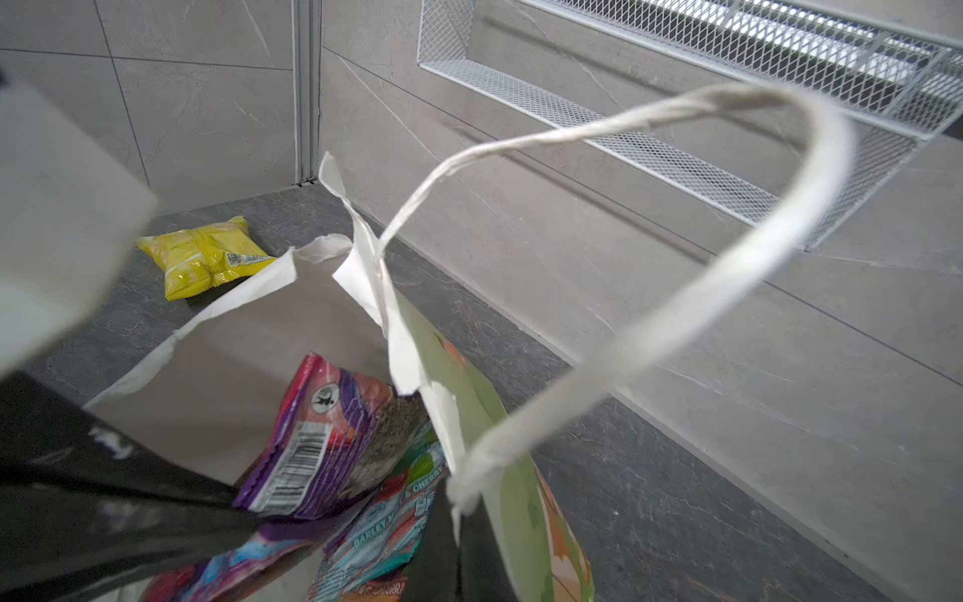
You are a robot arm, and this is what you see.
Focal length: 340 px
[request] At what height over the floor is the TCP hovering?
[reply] 10.0 in.
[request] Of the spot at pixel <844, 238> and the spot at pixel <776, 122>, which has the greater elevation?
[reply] The spot at pixel <776, 122>.
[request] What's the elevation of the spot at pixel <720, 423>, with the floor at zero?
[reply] 1.6 in.
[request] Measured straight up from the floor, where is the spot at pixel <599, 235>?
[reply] 6.9 in.
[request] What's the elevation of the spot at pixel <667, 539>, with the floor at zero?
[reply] 0.0 in.
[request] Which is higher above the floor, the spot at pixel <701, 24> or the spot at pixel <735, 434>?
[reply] The spot at pixel <701, 24>.
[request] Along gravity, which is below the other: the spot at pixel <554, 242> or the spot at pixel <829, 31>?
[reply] The spot at pixel <554, 242>.
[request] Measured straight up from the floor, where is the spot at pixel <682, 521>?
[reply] 0.0 in.
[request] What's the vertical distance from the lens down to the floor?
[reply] 13.8 in.
